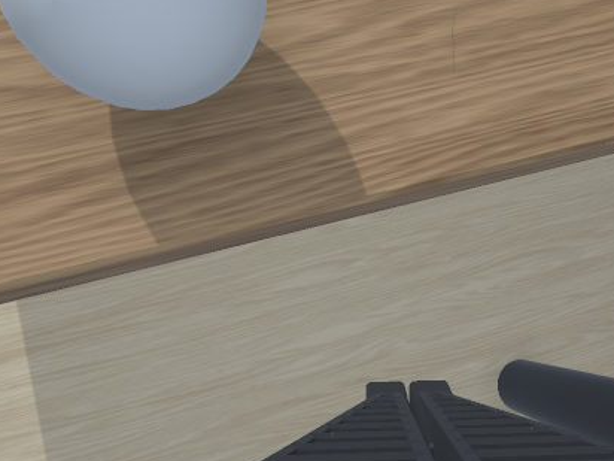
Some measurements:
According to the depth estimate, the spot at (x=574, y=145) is 17.3 centimetres from the camera.
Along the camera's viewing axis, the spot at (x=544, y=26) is 17.9 centimetres out.
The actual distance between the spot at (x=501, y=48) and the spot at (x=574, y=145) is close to 4.2 centimetres.
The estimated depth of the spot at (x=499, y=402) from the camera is 88.1 centimetres.
